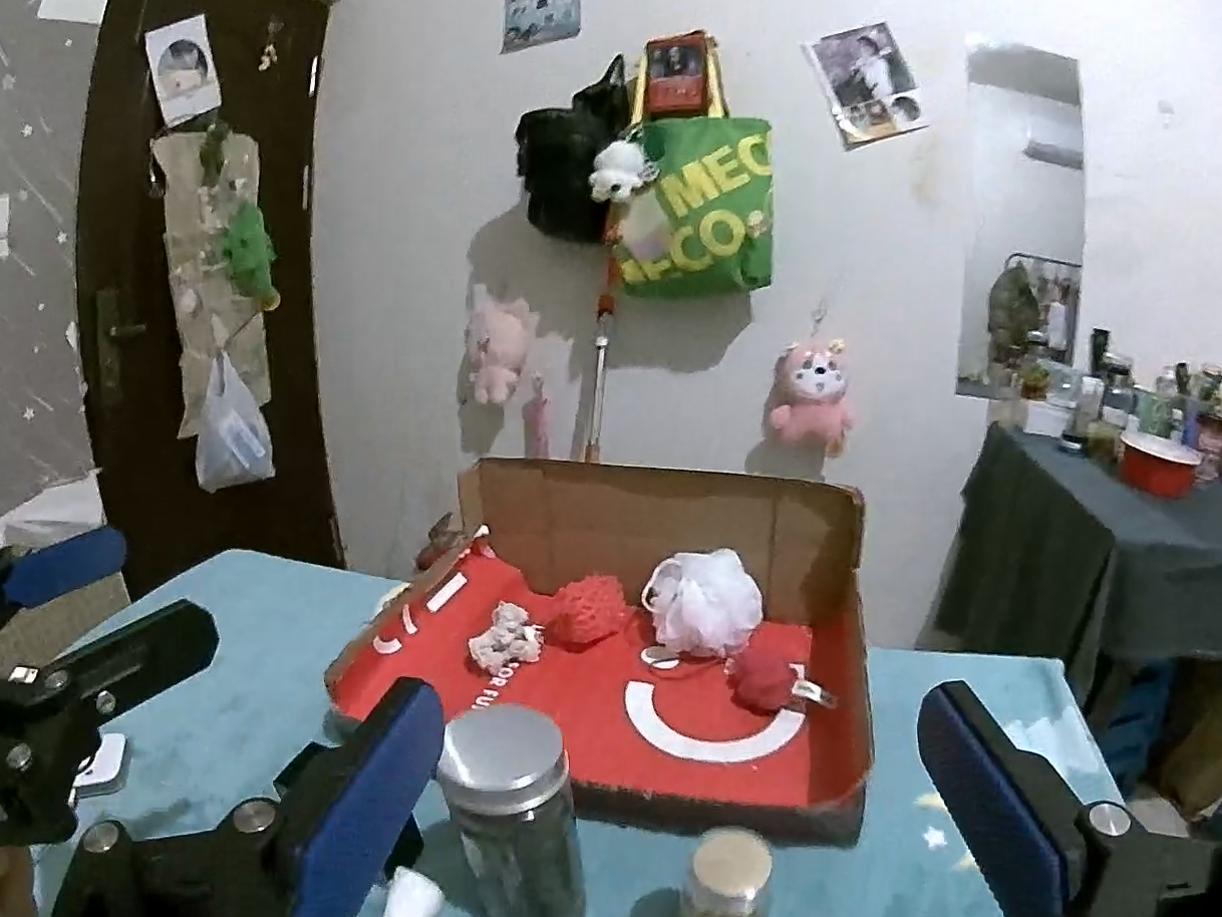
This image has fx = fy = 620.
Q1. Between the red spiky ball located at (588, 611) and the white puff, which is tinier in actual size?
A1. the red spiky ball

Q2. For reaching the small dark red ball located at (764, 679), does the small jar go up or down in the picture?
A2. up

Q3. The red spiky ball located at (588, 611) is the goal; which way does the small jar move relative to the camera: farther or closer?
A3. farther

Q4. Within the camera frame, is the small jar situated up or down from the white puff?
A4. down

